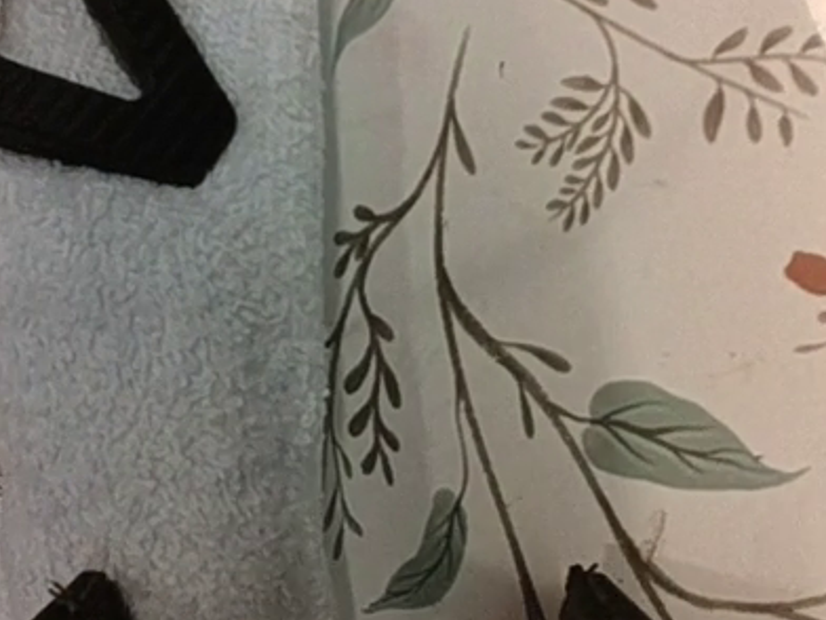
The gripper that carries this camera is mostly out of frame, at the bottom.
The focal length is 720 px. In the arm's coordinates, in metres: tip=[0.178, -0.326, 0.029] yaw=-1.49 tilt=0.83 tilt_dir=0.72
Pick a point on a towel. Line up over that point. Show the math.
Towel: pixel (150, 317)
Spot straight below the gripper: (422, 573)
Error right in the picture: about -0.026 m
Error up in the picture: about 0.042 m
Picture right, in the arm's axes = (cos(yaw), sin(yaw)) = (cos(-1.49), sin(-1.49)) = (0.081, -0.997)
Picture up, in the arm's axes = (-sin(yaw), cos(yaw)) = (0.997, 0.081)
Move = error right * picture right + error up * picture up = -0.026 * (0.081, -0.997) + 0.042 * (0.997, 0.081) = (0.040, 0.029) m
Target = tip + move = (0.178, -0.326) + (0.040, 0.029) = (0.218, -0.297) m
Length of the move = sqrt(0.040^2 + 0.029^2) = 0.049 m
Already lined up (within 0.02 m)? 0.049 >= 0.02, so no
